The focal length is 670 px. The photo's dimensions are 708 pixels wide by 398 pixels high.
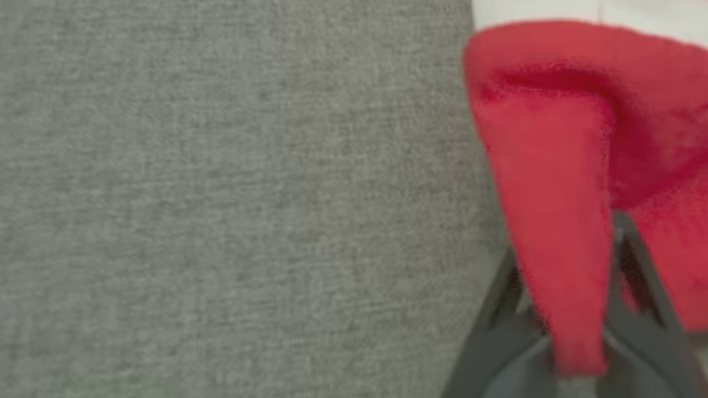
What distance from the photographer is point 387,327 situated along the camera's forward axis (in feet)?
0.361

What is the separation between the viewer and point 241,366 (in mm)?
109

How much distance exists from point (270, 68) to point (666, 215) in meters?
0.085

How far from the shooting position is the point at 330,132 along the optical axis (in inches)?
5.26

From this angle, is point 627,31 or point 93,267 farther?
point 93,267

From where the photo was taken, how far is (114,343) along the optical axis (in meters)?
0.114

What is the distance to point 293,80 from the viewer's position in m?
0.142

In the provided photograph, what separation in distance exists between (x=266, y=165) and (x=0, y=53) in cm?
6.1

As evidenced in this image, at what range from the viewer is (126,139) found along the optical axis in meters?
0.137

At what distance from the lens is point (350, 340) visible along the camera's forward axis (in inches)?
4.31

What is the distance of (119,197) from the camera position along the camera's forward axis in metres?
0.129

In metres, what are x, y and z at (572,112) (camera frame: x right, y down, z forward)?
(0.031, -0.013, 0.090)

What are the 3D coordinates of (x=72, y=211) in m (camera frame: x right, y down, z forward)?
(-0.046, 0.002, 0.129)

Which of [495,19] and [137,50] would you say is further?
[137,50]

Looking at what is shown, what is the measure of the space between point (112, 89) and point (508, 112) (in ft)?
0.278

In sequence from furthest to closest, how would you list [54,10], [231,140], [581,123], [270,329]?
[54,10]
[231,140]
[270,329]
[581,123]

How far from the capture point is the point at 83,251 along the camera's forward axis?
0.124 m

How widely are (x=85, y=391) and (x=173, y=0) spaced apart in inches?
3.41

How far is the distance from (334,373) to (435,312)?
1.8 centimetres

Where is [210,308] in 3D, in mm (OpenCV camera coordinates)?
(-22, 17, 115)

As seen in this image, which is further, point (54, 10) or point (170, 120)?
point (54, 10)

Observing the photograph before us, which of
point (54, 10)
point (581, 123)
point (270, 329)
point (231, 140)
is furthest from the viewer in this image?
point (54, 10)
